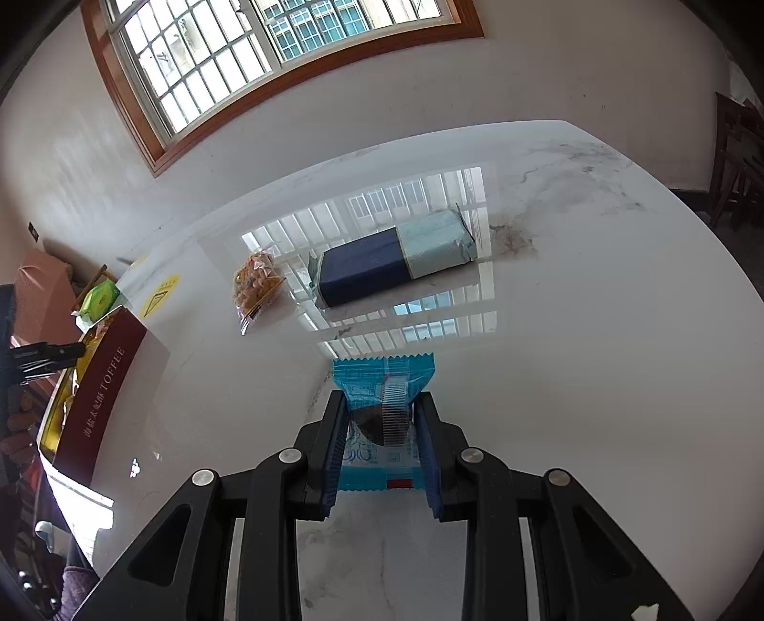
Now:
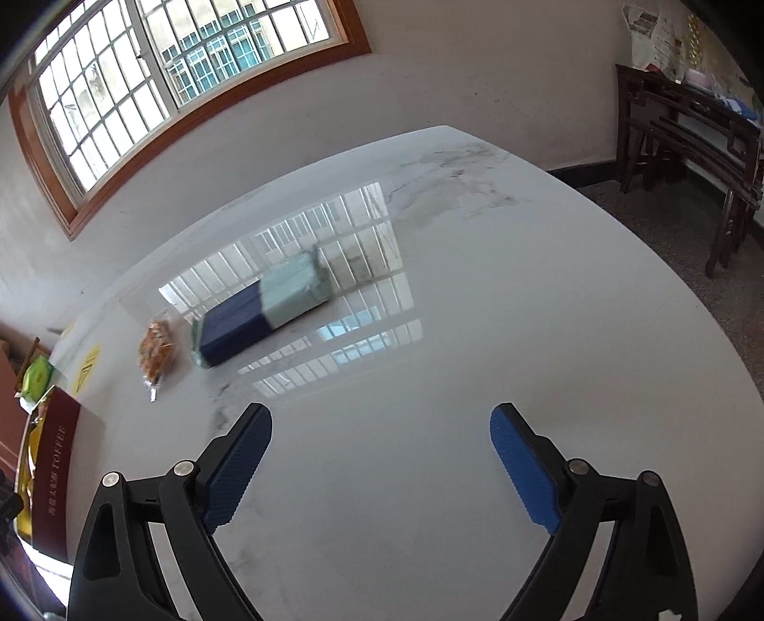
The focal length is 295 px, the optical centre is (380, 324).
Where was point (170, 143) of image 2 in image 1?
[270, 96]
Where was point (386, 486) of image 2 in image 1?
[533, 462]
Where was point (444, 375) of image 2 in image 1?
[595, 356]
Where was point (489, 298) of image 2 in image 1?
[631, 293]
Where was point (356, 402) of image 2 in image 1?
[508, 369]
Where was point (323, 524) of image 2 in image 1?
hidden
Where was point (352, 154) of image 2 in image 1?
[473, 131]
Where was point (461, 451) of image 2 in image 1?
[607, 434]
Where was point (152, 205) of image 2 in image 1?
[245, 154]
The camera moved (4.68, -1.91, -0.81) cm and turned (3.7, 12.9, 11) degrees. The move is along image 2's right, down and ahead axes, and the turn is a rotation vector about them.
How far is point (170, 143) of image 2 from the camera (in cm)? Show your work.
Match in image 1: (270, 96)
Lens distortion: too large to triangulate
Estimated depth ≈ 71.7 cm
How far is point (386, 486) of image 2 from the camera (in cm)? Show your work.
Match in image 1: (533, 462)
Lens distortion: too large to triangulate
Estimated depth ≈ 11.5 cm
